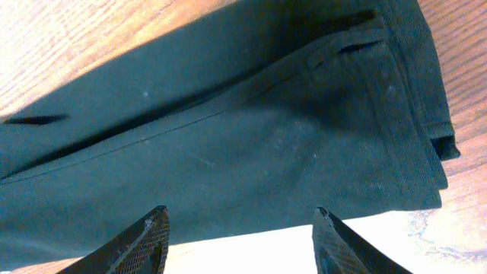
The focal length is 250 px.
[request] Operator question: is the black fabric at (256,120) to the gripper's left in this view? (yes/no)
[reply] No
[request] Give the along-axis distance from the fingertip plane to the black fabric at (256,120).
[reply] Roughly 102 millimetres
